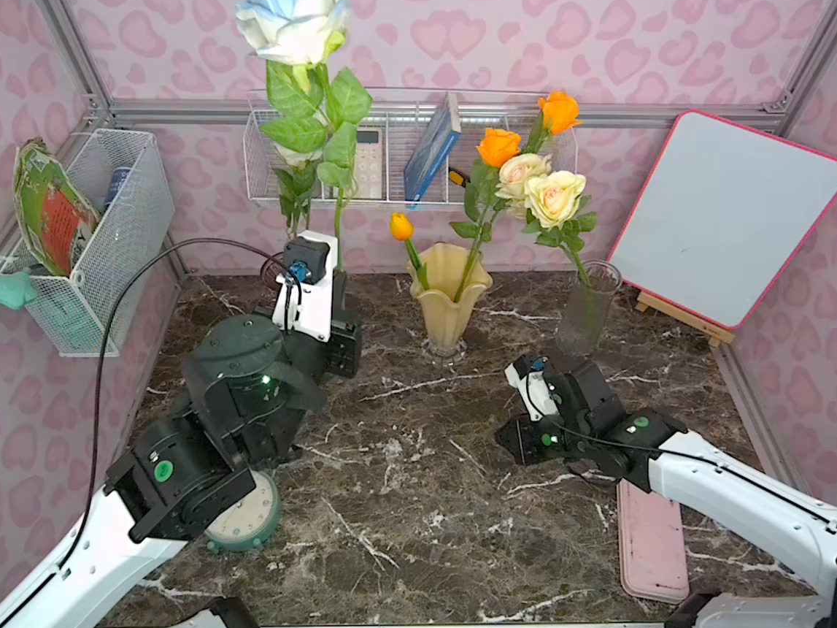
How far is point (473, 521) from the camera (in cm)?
87.6
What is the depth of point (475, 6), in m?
0.858
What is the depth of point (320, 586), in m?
0.820
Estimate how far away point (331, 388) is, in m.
1.046
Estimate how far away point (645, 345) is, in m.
1.105
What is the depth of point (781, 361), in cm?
102.8
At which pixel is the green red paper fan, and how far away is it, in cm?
(55, 216), 76.9 cm
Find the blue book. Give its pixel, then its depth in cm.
(429, 158), 91.2 cm
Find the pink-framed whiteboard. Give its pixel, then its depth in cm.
(714, 223), 92.6 cm
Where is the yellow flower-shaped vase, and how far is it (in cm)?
(444, 315), 94.0 cm
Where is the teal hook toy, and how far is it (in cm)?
(14, 290), 63.7 cm
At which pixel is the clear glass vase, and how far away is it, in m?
(597, 280), 1.002 m
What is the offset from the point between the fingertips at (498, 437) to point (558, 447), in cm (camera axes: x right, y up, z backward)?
5.7, 1.6, 13.1
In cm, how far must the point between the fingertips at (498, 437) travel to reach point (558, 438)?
14.8
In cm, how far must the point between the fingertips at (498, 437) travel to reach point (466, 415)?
16.7
